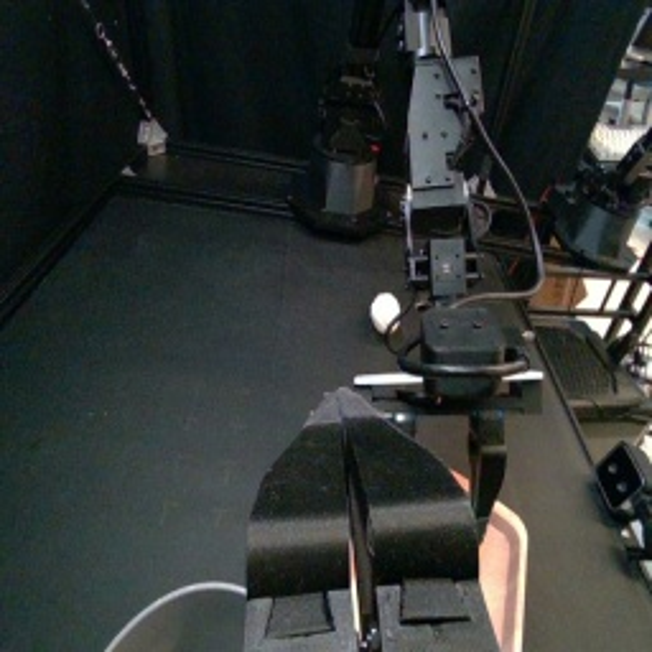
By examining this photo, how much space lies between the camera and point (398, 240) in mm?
807

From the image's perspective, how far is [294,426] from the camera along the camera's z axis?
1.592ft
